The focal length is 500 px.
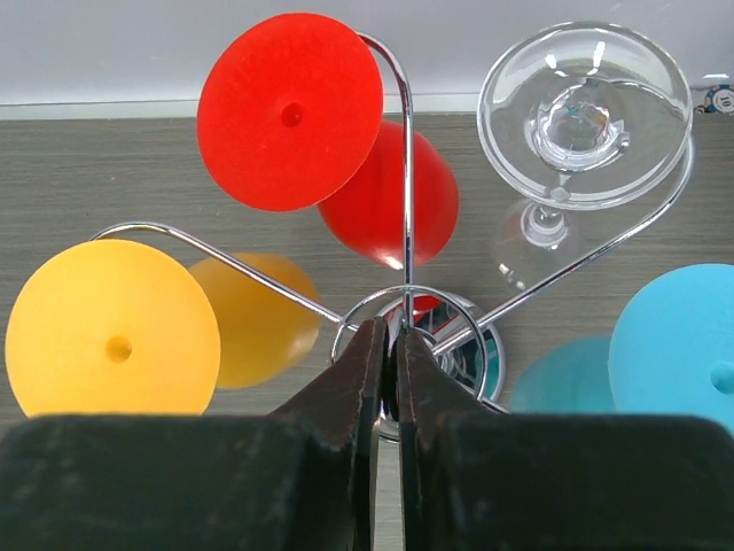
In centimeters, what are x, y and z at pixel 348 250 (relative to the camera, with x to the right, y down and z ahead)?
(-1.9, -2.6, 52.4)

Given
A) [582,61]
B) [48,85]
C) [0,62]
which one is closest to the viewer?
[582,61]

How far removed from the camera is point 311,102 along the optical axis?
17.9 centimetres

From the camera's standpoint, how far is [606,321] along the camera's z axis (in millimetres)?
479

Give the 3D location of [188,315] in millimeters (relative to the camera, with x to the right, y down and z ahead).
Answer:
(-60, 13, 171)

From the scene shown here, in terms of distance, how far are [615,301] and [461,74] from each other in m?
0.283

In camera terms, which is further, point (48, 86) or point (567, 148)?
point (48, 86)

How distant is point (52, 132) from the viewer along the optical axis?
59.0cm

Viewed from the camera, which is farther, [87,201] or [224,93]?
[87,201]

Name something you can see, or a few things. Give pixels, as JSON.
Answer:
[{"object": "wine glass", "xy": [582, 115]}]

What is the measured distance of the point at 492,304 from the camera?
49.5cm

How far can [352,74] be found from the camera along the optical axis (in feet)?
0.578

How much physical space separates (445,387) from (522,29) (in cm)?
44.8

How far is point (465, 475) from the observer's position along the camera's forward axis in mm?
32

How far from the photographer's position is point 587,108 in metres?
0.256

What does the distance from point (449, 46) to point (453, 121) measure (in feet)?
0.273

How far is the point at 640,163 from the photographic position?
24.3cm

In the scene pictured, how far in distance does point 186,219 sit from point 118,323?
0.402 metres
